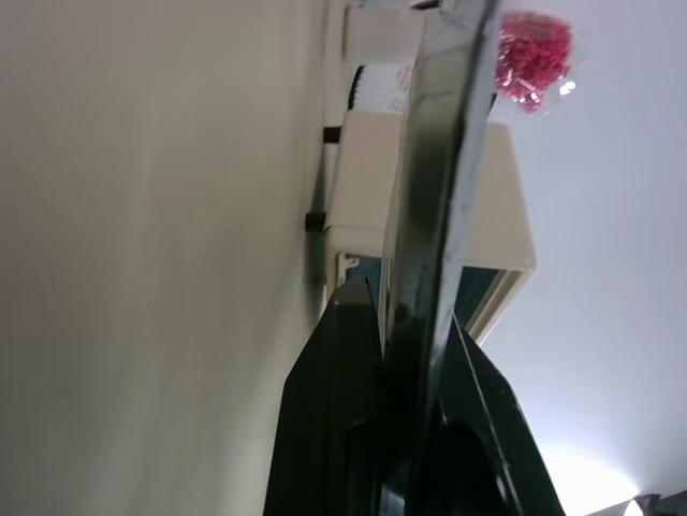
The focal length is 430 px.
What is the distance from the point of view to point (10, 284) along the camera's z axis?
5.9cm

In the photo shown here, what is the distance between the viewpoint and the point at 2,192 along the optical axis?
0.056 m

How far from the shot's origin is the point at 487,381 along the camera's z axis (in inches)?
2.60

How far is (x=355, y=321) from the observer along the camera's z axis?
0.243 ft

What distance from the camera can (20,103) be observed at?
57mm

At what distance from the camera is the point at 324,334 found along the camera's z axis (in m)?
0.072

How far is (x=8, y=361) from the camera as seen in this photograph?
0.197 feet

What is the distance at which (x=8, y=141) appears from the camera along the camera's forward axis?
5.6cm

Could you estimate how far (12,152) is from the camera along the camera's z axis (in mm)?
57
